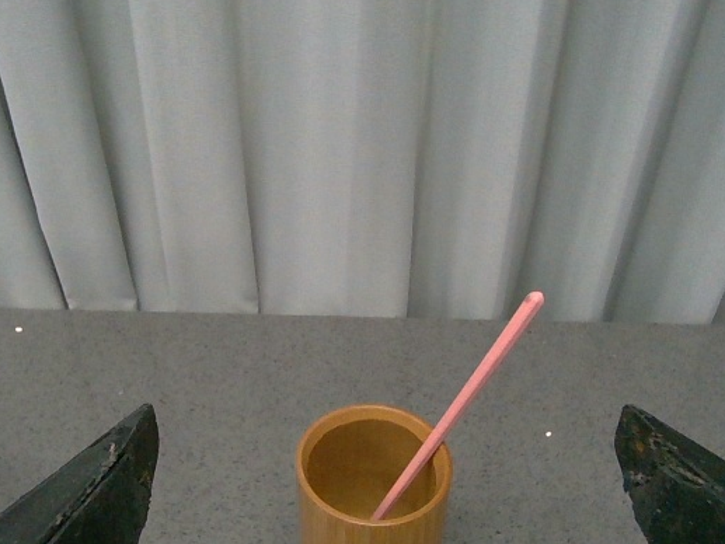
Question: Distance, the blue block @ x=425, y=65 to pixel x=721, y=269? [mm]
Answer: I can't spot any blue block.

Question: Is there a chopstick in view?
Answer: yep

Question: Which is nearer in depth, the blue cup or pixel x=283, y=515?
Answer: I can't find the blue cup in this picture.

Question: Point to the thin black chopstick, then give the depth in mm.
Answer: I can't find the thin black chopstick in this picture.

